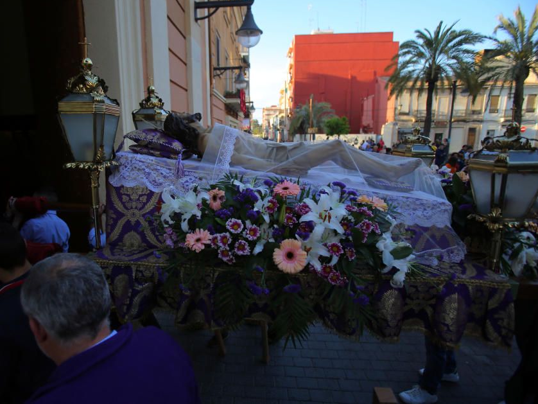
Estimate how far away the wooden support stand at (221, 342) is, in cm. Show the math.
Opposite edges: (217, 329), (222, 355)
Physical size ≈ 28.0 cm
Size in pixels = √((222 - 217)² + (355 - 329)²) = 26 px
Focal length ≈ 310 px
Distance from the camera = focal length × physical size / size in pixels = 310 × 28.0 / 26 = 333.8 cm
